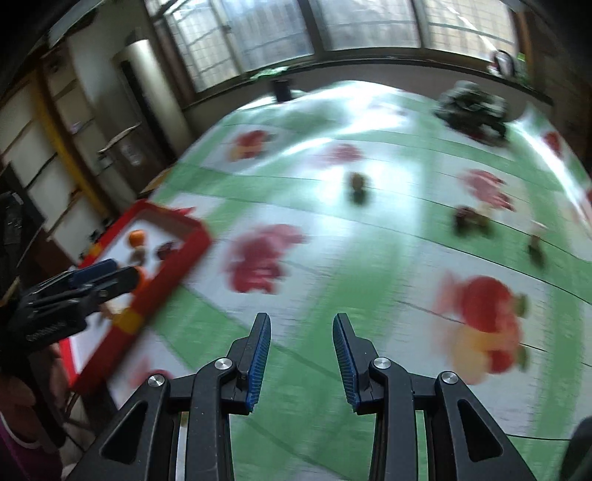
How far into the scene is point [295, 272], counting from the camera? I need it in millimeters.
199 mm

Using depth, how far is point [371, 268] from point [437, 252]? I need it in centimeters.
6.3 cm

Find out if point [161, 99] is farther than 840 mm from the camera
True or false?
True

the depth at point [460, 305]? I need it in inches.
5.5 in

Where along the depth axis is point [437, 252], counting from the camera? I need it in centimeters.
17.2 cm

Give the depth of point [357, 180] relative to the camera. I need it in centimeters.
23.2 cm

